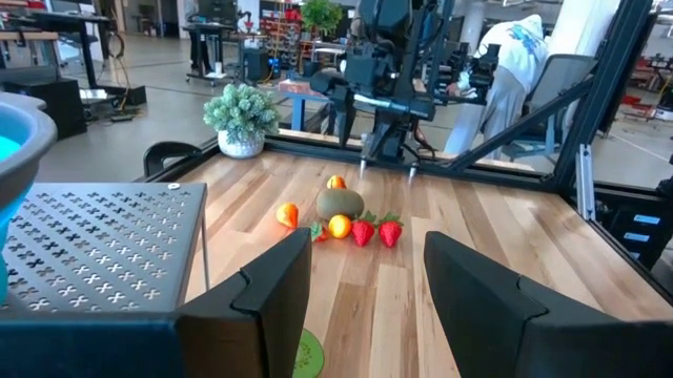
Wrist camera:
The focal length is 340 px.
To hold on to the part of the perforated grey metal stand near (x=101, y=246) with a single half-width crop, which side should I cut away, left or right?
Answer:
Right.
If every pixel's y were replaced by height minus y, which side would the perforated grey metal stand near (x=101, y=246) land on, right or left?
Answer:
Left.
